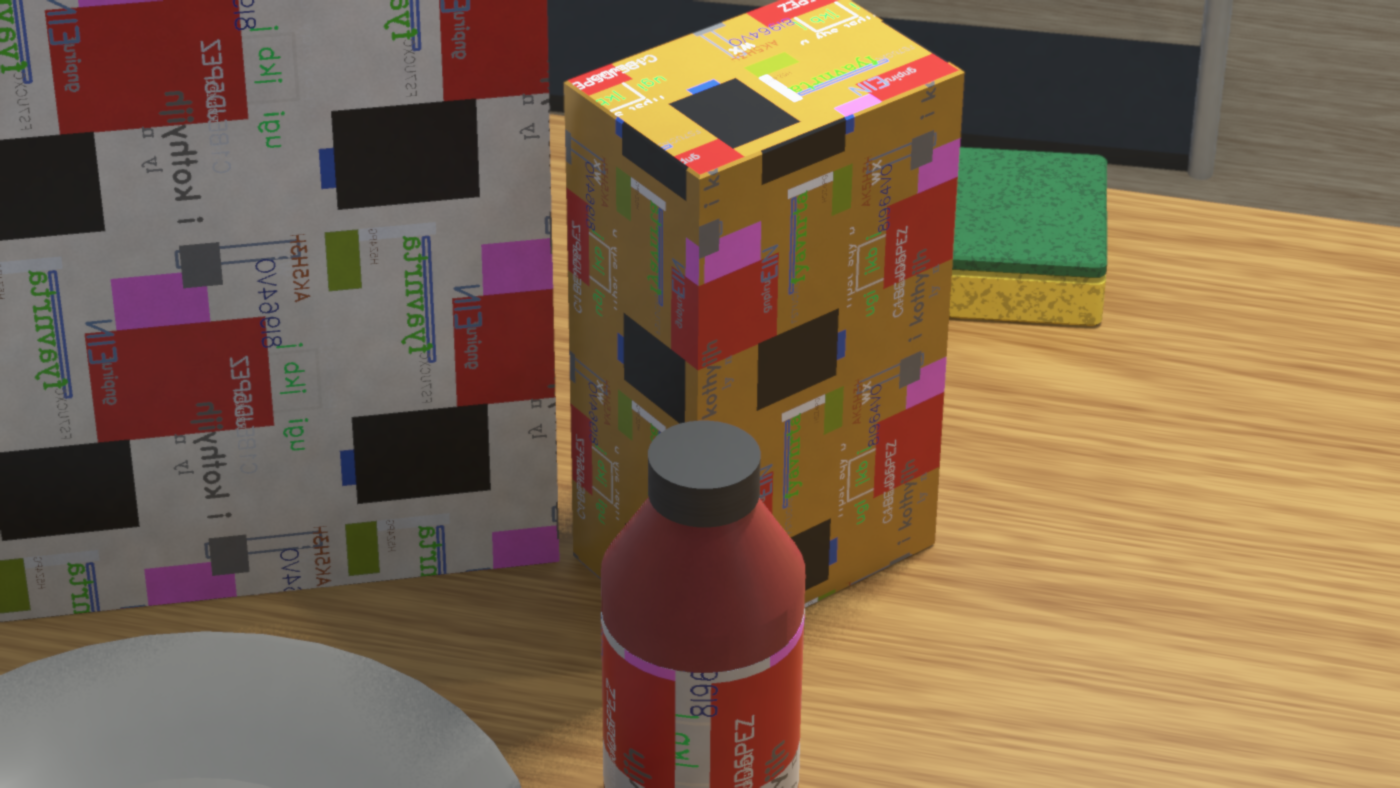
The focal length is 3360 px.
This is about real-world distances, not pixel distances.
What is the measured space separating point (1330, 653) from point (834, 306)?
0.630 ft

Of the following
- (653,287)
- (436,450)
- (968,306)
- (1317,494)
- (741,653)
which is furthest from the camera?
(968,306)

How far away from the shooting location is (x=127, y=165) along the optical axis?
3.110 feet

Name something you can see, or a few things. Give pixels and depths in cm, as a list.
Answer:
- bottle (702,624): 89.3 cm

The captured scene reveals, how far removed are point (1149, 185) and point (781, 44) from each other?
5.935 ft

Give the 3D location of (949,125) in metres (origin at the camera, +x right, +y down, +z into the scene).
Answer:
(0.072, -0.078, 0.974)

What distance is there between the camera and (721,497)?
2.897ft

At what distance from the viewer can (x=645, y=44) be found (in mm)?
2897

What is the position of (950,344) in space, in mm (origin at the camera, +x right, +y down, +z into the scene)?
(86, -17, 1159)

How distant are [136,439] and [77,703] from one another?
3.20 inches

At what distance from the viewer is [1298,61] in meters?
2.915

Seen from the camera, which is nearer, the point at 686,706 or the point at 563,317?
the point at 686,706

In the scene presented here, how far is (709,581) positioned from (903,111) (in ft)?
0.514

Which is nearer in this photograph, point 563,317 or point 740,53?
point 740,53

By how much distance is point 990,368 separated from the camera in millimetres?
1148

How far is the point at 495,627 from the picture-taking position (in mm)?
1035

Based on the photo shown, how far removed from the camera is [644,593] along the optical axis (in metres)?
0.897

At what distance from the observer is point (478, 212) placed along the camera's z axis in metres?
0.978
